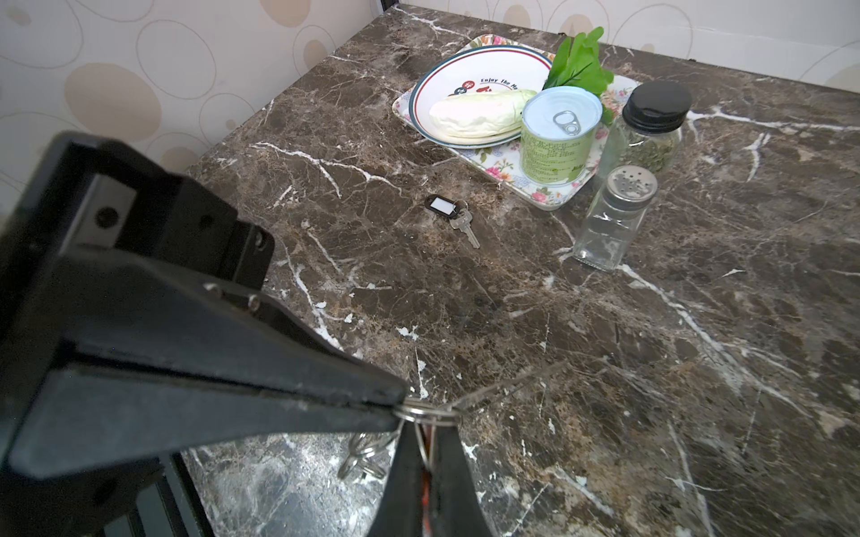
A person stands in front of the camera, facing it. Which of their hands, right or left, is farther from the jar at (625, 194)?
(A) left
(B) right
B

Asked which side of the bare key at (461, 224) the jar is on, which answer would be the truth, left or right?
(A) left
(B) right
B

